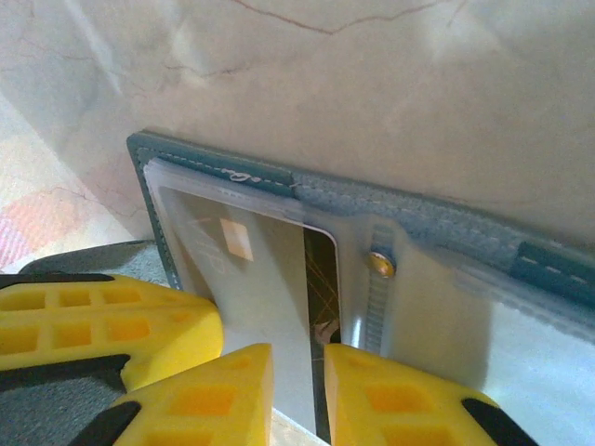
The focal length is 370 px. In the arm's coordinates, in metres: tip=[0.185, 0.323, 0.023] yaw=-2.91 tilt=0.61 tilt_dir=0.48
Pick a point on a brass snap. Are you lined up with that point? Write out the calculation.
Brass snap: pixel (379, 265)
Where the gripper would land if lowered straight down: (309, 347)
Error right in the image ≈ 0.015 m
Error up in the image ≈ 0.033 m
Image right, in the arm's axes = (cos(yaw), sin(yaw)) = (cos(-2.91), sin(-2.91)) = (-0.973, -0.230)
Image up, in the arm's axes = (-sin(yaw), cos(yaw)) = (0.230, -0.973)
Move = error right * image right + error up * image up = 0.015 * (-0.973, -0.230) + 0.033 * (0.230, -0.973) = (-0.007, -0.036) m
Target = tip + move = (0.185, 0.323) + (-0.007, -0.036) = (0.178, 0.287) m
Distance to move = sqrt((-0.007)^2 + (-0.036)^2) = 0.037 m
Lined up (within 0.02 m)? 0.037 >= 0.02, so no
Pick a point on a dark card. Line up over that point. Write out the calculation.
Dark card: pixel (321, 279)
Where the gripper would land if lowered straight down: (309, 347)
Error right in the image ≈ 0.003 m
Error up in the image ≈ 0.025 m
Image right, in the arm's axes = (cos(yaw), sin(yaw)) = (cos(-2.91), sin(-2.91)) = (-0.973, -0.230)
Image up, in the arm's axes = (-sin(yaw), cos(yaw)) = (0.230, -0.973)
Move = error right * image right + error up * image up = 0.003 * (-0.973, -0.230) + 0.025 * (0.230, -0.973) = (0.003, -0.025) m
Target = tip + move = (0.185, 0.323) + (0.003, -0.025) = (0.188, 0.298) m
Distance to move = sqrt(0.003^2 + (-0.025)^2) = 0.025 m
Lined up to begin with (within 0.02 m)? 0.025 >= 0.02, so no
